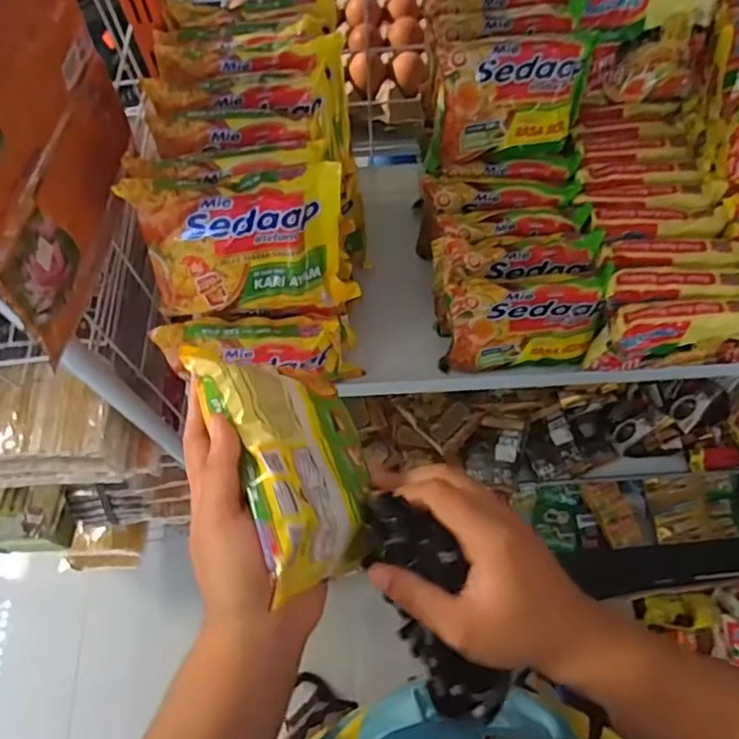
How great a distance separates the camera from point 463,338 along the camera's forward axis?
0.52 metres

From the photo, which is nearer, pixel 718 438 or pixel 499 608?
pixel 499 608

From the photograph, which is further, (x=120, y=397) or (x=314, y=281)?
(x=120, y=397)

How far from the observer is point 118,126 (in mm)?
521

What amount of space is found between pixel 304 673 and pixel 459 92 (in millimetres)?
1149

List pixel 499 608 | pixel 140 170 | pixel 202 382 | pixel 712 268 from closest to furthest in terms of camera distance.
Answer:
pixel 499 608 → pixel 202 382 → pixel 140 170 → pixel 712 268

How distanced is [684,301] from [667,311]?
0.02 m

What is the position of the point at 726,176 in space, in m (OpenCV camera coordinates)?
(0.318, -0.171, 0.522)

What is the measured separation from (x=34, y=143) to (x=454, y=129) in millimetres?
323

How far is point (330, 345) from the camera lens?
48.6 centimetres

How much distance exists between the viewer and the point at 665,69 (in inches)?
21.62

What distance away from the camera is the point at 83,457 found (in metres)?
0.55

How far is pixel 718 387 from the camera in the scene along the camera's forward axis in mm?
844

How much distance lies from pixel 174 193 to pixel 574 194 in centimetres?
34.2

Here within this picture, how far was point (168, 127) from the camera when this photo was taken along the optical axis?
1.530 feet

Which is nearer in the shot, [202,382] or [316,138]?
[202,382]

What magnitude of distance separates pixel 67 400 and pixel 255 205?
0.28 metres

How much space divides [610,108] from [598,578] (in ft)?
3.13

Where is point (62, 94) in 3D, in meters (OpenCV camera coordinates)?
(-0.221, -0.198, 0.433)

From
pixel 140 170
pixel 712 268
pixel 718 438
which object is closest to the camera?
pixel 140 170

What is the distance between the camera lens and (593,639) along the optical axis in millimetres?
296

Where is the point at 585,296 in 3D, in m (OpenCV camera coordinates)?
(0.180, -0.061, 0.487)

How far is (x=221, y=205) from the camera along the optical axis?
42.5cm
